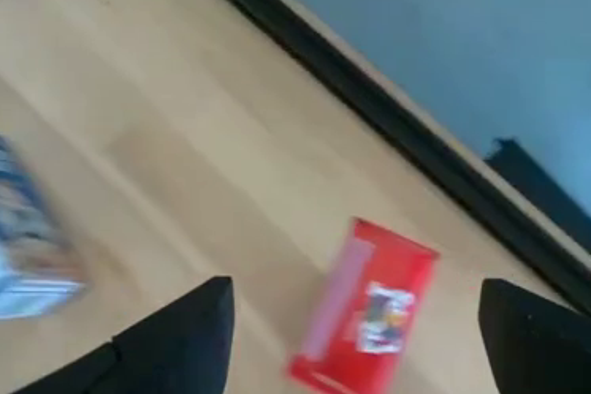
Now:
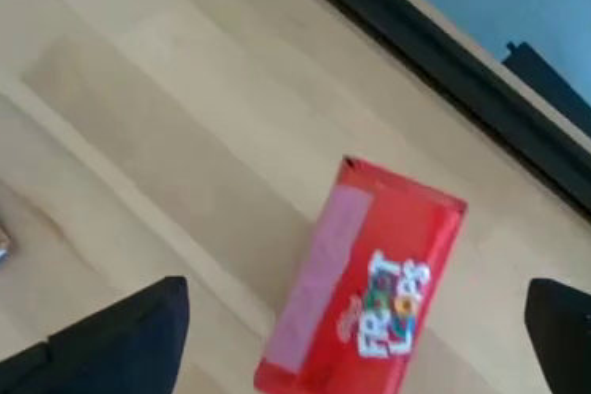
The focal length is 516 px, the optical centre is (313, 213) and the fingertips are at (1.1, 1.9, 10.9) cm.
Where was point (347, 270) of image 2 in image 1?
[354, 293]
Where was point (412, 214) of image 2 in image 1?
[401, 258]
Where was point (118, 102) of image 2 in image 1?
[177, 173]
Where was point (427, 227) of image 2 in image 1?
[411, 267]
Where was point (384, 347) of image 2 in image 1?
[378, 347]
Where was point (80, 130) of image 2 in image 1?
[147, 194]
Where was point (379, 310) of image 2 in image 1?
[375, 322]
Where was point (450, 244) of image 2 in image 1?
[428, 281]
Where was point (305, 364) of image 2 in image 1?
[321, 357]
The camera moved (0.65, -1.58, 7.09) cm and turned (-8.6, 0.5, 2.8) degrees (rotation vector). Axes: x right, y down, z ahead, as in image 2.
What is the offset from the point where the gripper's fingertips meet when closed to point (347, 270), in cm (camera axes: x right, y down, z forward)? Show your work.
In image 1: (354, 293)
Lens distortion: small
Without the rotation = (354, 293) rotated by (8.6, -0.5, -2.8) degrees = (351, 213)
Disparity in y = 213 - 270 = -57 px
Pixels from centre = 213 - 213 = 0 px
Depth = (focal length * move down - pixels from centre * move ahead) / disparity = (516 * (-1.58) - 0 * 7.09) / (-57) = (-815.28 - 0) / (-57) = -815.28 / (-57) = 14.3 cm
Right of the camera = (x - centre x) * depth / focal length = (347 - 313) * 14.3 / 516 = 0.9 cm
Down from the camera = (y - centre y) * depth / focal length = (270 - 213) * 14.3 / 516 = 1.6 cm
Offset = (right, down, depth) - fingertips = (0.9, 1.6, 14.3) - (1.1, 1.9, 10.9) = (-0.2, -0.3, 3.4) cm
Between the fingers? no
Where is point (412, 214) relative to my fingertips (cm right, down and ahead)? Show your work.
In image 1: (401, 258)
Lens distortion: small
Without the rotation = (401, 258) rotated by (8.6, -0.5, -2.8) degrees = (396, 176)
Disparity in y = 176 - 214 = -38 px
Pixels from centre = 176 - 213 = -37 px
Depth = (focal length * move down - pixels from centre * move ahead) / disparity = (516 * (-1.58) - (-37) * 7.09) / (-38) = (-815.28 - (-262.33)) / (-38) = -552.95 / (-38) = 14.6 cm
Right of the camera = (x - centre x) * depth / focal length = (412 - 313) * 14.6 / 516 = 2.8 cm
Down from the camera = (y - centre y) * depth / focal length = (214 - 213) * 14.6 / 516 = 0.0 cm
Offset = (right, down, depth) - fingertips = (2.8, 0.0, 14.6) - (1.1, 1.9, 10.9) = (1.7, -1.9, 3.7) cm
Between the fingers? no
